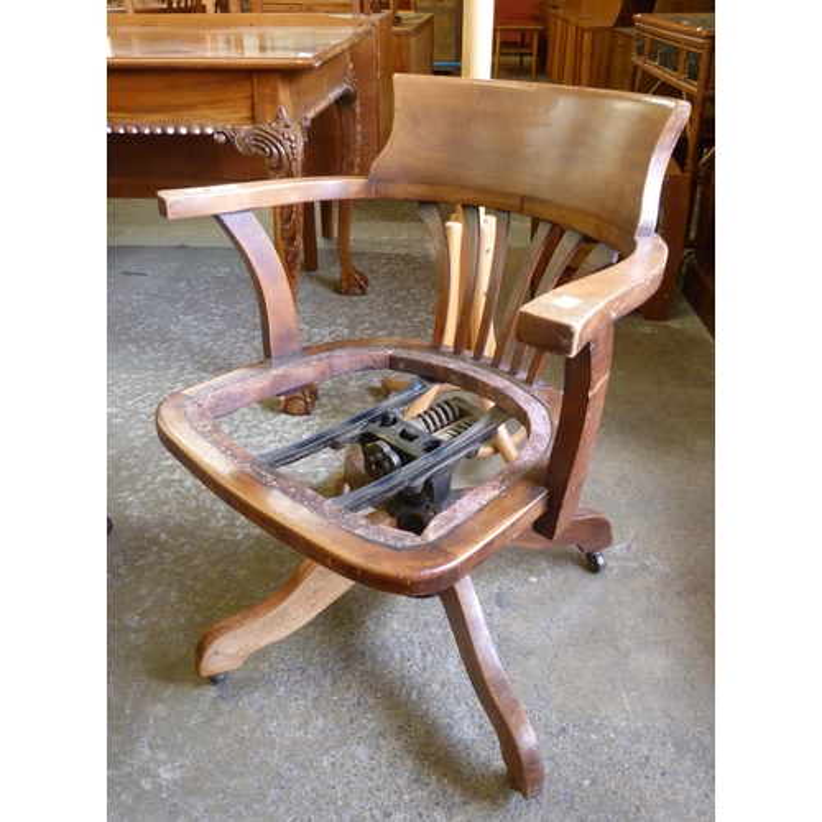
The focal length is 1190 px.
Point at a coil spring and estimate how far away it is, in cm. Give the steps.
Location: (443, 420)
Endpoints: (411, 420), (471, 420)
Apparent size = 471 - 411 = 60 px
Actual size ≈ 8.7 cm
Depth = focal length × actual size / apparent size = 1190 × 8.7 / 60 = 172.6 cm
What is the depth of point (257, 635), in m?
1.688
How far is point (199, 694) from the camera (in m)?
1.705
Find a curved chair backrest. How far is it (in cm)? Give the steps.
Location: (535, 150)
Endpoints: (393, 127), (663, 170)
Apparent size = √((663 - 393)² + (170 - 127)²) = 273 px
Actual size ≈ 37.9 cm
Depth = focal length × actual size / apparent size = 1190 × 37.9 / 273 = 165.2 cm
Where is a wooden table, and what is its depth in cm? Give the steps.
Location: (239, 92)
Endpoints: (110, 40), (357, 138)
Apparent size = √((357 - 110)² + (138 - 40)²) = 266 px
Actual size ≈ 49.2 cm
Depth = focal length × actual size / apparent size = 1190 × 49.2 / 266 = 220.1 cm
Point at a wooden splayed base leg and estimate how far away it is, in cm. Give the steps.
Location: (494, 688)
Endpoints: (452, 586), (536, 794)
Apparent size = √((536 - 452)² + (794 - 586)²) = 224 px
Actual size ≈ 29.6 cm
Depth = focal length × actual size / apparent size = 1190 × 29.6 / 224 = 157.2 cm
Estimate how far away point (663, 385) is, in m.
2.525
